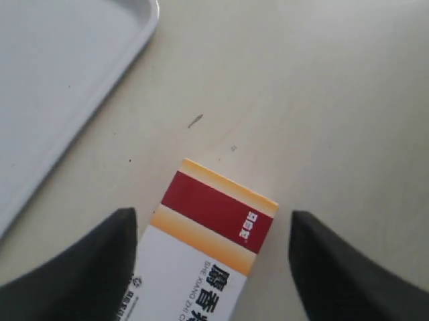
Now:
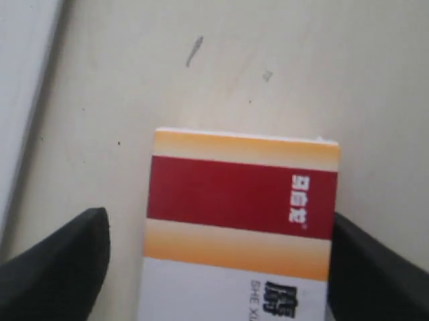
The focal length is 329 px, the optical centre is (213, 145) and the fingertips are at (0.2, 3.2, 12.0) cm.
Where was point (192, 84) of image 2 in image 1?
[187, 139]
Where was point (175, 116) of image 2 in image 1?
[173, 154]
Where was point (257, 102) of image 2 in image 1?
[223, 161]
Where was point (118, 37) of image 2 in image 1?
[151, 100]
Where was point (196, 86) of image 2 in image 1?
[189, 141]
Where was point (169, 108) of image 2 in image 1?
[170, 148]
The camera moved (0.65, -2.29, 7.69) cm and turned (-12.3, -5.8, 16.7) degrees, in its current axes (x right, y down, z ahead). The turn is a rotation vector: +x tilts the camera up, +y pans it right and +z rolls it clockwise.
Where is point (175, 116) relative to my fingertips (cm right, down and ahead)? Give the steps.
Same point in image 1: (173, 154)
Lens distortion: small
With the camera's turn undone = (173, 154) rotated by (12.3, 5.8, -16.7) degrees = (200, 90)
Parallax in y = 90 − 116 = -26 px
Pixels from centre = 90 − 145 = -55 px
Depth = (focal length × move down − pixels from centre × move ahead) / parallax = (329 × (-2.29) − (-55) × 7.69) / (-26) = (-753.41 − (-422.95)) / (-26) = -330.46 / (-26) = 12.7 cm
Right of the camera = (x − centre x) × depth / focal length = (175 − 213) × 12.7 / 329 = -1.5 cm
Down from the camera = (y − centre y) × depth / focal length = (116 − 145) × 12.7 / 329 = -1.1 cm
Offset = (right, down, depth) − fingertips = (-1.5, -1.1, 12.7) − (0.2, 3.2, 12.0) = (-1.7, -4.3, 0.7) cm
Between the fingers? no
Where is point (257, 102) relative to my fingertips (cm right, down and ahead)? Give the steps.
Same point in image 1: (223, 161)
Lens distortion: small
With the camera's turn undone = (223, 161) rotated by (12.3, 5.8, -16.7) degrees = (250, 82)
Parallax in y = 82 − 102 = -20 px
Pixels from centre = 82 − 145 = -63 px
Depth = (focal length × move down − pixels from centre × move ahead) / parallax = (329 × (-2.29) − (-63) × 7.69) / (-20) = (-753.41 − (-484.47)) / (-20) = -268.94 / (-20) = 13.4 cm
Right of the camera = (x − centre x) × depth / focal length = (257 − 213) × 13.4 / 329 = 1.8 cm
Down from the camera = (y − centre y) × depth / focal length = (102 − 145) × 13.4 / 329 = -1.8 cm
Offset = (right, down, depth) − fingertips = (1.8, -1.8, 13.4) − (0.2, 3.2, 12.0) = (1.6, -5.0, 1.4) cm
Between the fingers? no
